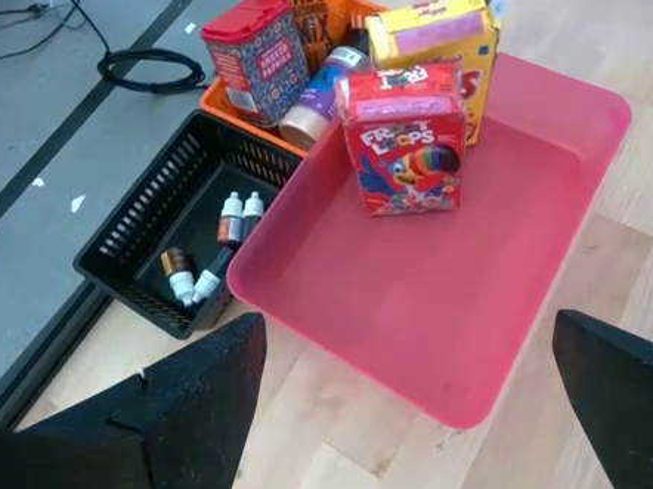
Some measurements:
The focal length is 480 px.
Say which is more distant from the camera: the orange basket at [214, 101] or the red carton at [402, 107]. Answer: the orange basket
Tell me how wide the red carton at [402, 107] is. A rough figure will do. Answer: about 72 mm
To pick up the small red container at [250, 37], how wide is it across? A rough figure will do. Answer: about 71 mm
please estimate depth for the black basket at [212, 164]
A rough figure will do. Answer: about 413 mm
